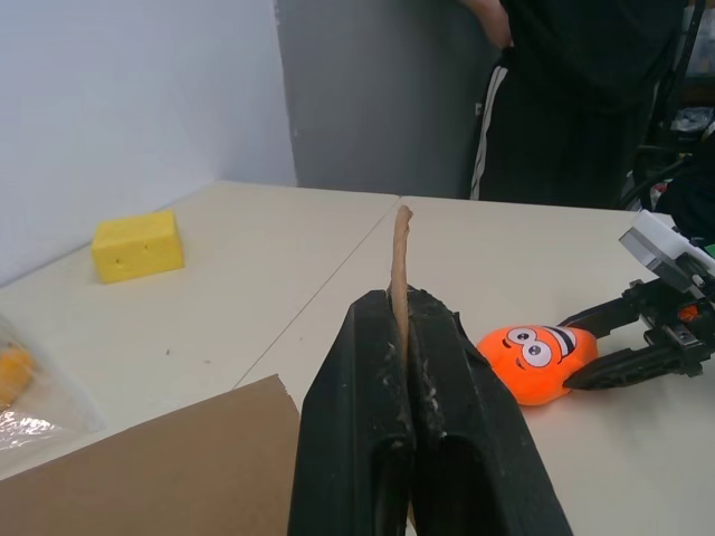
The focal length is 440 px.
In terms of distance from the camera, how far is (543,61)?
2.855 ft

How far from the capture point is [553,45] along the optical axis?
852 millimetres

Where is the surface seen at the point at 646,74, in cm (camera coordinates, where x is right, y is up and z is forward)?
(57.3, 38.4, 86.2)

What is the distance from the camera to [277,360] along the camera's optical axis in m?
0.409

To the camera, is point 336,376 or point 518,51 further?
point 518,51

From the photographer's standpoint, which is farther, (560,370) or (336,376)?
(560,370)

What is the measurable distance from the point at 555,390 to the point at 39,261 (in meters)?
0.632

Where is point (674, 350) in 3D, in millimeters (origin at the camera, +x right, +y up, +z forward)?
(210, -54, 287)

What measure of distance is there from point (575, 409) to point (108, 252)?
52.0 cm

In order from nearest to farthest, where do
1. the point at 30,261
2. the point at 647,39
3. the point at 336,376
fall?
the point at 336,376 < the point at 30,261 < the point at 647,39

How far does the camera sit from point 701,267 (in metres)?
0.279

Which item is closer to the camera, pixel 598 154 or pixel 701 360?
pixel 701 360

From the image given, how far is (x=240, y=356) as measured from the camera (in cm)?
41.5

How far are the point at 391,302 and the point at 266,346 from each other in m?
0.365

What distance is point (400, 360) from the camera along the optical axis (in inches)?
2.64

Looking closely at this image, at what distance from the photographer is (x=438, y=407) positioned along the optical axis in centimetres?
6.0

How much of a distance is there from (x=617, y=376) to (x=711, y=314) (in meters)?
0.069

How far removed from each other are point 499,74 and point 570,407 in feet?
2.584

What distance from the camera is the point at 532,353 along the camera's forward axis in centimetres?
32.1

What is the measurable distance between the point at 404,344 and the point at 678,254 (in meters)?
0.295

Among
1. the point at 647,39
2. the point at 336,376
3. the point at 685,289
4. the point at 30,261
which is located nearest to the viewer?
the point at 336,376

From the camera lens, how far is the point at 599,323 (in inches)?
13.86

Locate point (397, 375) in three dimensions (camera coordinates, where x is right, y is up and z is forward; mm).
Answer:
(6, -15, 63)
